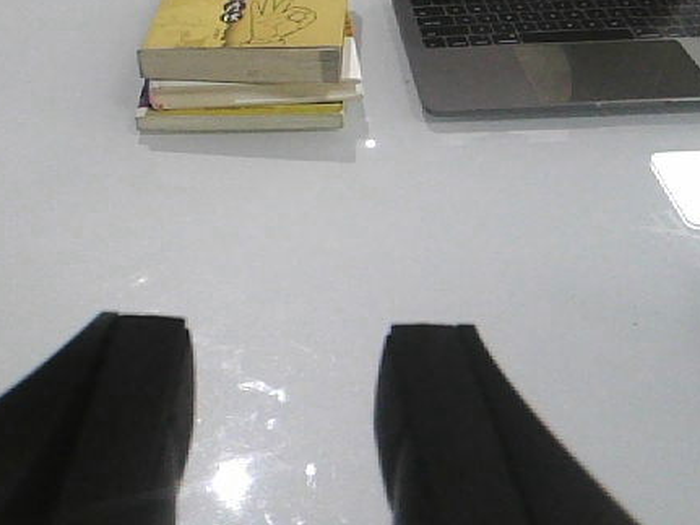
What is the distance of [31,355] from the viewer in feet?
1.414

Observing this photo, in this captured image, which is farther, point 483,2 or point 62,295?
point 483,2

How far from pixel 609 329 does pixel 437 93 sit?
23.5cm

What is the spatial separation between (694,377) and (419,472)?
0.391 meters

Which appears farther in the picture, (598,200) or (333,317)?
(598,200)

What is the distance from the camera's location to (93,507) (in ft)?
0.261

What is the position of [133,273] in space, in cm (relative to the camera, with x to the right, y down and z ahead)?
(-13.0, 0.7, 47.6)

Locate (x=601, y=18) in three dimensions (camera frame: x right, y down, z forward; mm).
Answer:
(217, -211, 693)

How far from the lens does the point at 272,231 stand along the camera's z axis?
1.661 feet

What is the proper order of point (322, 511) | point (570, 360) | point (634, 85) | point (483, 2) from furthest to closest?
1. point (483, 2)
2. point (634, 85)
3. point (570, 360)
4. point (322, 511)

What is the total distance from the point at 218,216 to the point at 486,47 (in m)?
0.284

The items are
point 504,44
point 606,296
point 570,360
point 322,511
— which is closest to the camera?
point 322,511

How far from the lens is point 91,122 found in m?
0.586

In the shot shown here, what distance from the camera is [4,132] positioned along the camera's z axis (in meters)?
0.575

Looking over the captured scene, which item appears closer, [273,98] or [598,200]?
[598,200]

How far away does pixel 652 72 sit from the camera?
0.632 m

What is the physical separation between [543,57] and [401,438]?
0.600 metres

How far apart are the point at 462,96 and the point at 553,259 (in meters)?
0.168

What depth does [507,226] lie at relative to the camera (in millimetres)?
516

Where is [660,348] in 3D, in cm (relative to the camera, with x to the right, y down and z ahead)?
(16.5, 4.5, 45.0)

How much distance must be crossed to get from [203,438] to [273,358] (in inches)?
2.31

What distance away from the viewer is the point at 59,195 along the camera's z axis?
525mm

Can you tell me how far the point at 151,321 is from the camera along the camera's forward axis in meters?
0.114
